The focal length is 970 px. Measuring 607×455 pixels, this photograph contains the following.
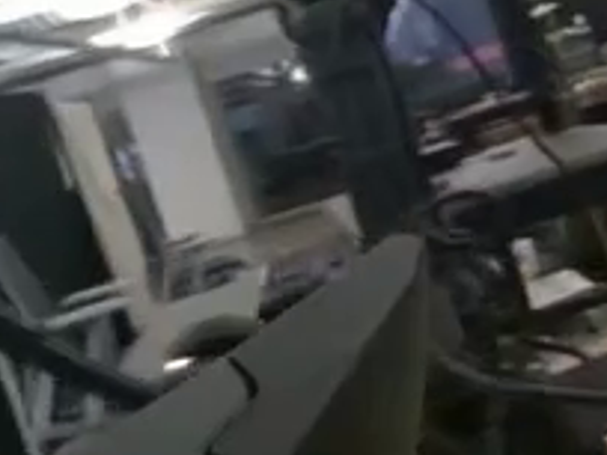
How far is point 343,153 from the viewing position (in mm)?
600

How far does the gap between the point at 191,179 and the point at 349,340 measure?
4.820 metres

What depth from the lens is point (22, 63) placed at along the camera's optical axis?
4.944 m

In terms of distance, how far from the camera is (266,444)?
0.065 m

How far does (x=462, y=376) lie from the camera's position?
1.563 ft

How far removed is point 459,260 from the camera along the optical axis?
1.835 feet

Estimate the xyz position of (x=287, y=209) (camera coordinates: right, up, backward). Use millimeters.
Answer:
(-60, 95, -4871)

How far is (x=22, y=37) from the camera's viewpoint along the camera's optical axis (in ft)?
16.193

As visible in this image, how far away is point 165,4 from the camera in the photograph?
194.56 inches

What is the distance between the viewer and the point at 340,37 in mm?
599

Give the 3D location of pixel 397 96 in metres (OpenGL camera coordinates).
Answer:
(0.058, 0.081, -0.592)

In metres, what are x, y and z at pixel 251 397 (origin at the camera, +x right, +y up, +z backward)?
(-0.003, -0.012, -0.071)

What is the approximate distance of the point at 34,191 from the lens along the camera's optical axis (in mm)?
3941
